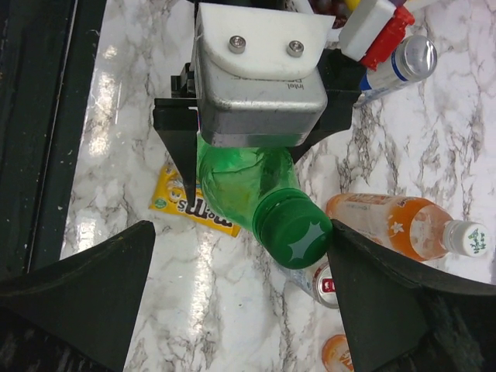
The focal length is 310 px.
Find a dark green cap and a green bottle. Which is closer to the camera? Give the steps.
Dark green cap: pixel (291, 226), depth ≈ 12.4 cm
Green bottle: pixel (250, 186), depth ≈ 15.8 cm
Comparison: 12.4 < 15.8
Answer: dark green cap
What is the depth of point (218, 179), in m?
0.175
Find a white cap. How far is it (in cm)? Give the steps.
Location: (466, 238)
Opposite edges: (464, 254), (471, 221)
Size in pixels = √((471 - 464)² + (254 - 221)²) = 34 px
Physical size ≈ 2.8 cm
Depth = focal length · physical size / size in pixels = 310 · 2.8 / 34 = 25.5 cm
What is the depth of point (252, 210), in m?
0.149
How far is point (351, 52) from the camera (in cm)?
10.0
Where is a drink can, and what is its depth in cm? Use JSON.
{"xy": [412, 62], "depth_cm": 34.4}
